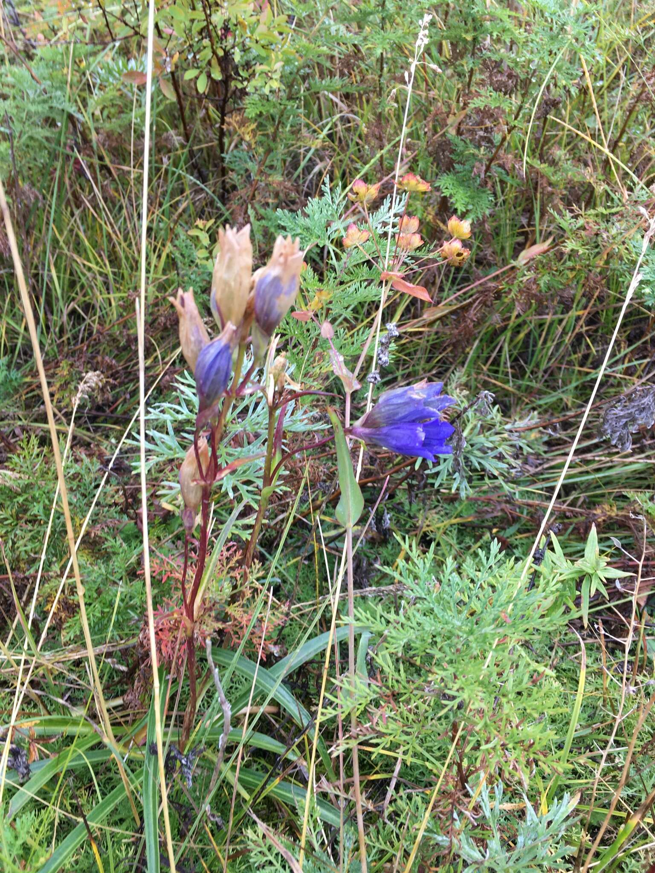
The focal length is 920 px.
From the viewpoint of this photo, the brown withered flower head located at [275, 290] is 0.361 m away.
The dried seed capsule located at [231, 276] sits 0.360 m from the camera.
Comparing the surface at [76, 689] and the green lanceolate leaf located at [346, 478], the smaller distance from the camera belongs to the green lanceolate leaf located at [346, 478].
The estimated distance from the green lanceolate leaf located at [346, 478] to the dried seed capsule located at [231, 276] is 0.099 m.
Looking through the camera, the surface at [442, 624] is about 0.405 m away.
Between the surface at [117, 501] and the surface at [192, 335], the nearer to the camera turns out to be the surface at [192, 335].
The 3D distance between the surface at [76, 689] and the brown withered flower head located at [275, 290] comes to 0.286 m.
